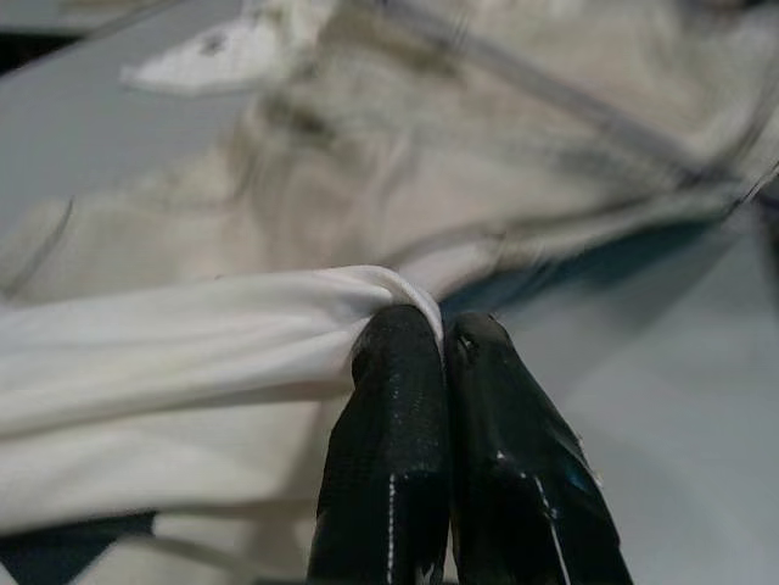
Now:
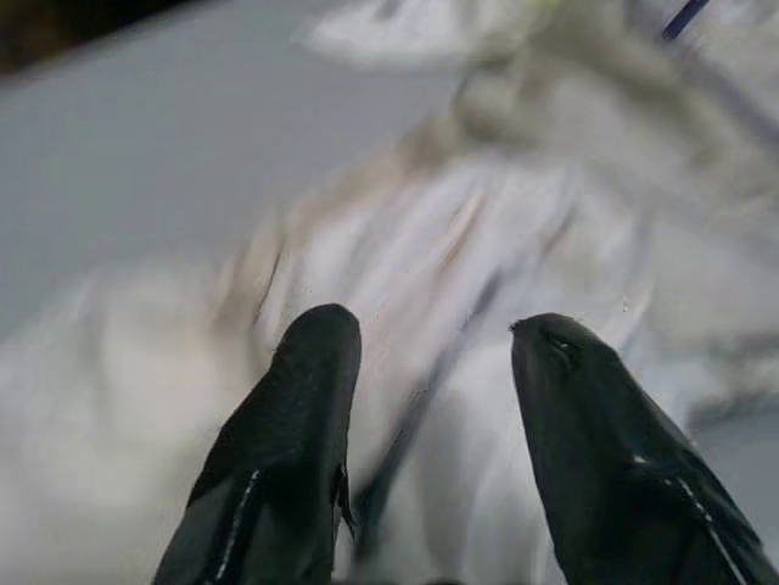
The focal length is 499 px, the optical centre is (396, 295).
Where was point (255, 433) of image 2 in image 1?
on the gripper
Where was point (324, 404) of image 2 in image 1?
on the gripper
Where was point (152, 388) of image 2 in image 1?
out of view
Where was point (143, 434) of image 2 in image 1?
out of view
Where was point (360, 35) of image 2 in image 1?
[187, 68]
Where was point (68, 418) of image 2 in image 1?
out of view
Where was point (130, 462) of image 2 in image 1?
out of view
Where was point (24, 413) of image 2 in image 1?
out of view
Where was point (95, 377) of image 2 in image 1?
out of view
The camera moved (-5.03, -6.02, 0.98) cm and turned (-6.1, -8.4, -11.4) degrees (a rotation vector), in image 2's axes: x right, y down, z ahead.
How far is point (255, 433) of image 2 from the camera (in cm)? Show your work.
Match in image 1: it moves with the camera, so can't triangulate
Depth ≈ 6.3 cm
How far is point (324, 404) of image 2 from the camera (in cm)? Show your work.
Match in image 1: it moves with the camera, so can't triangulate
Depth ≈ 6.9 cm
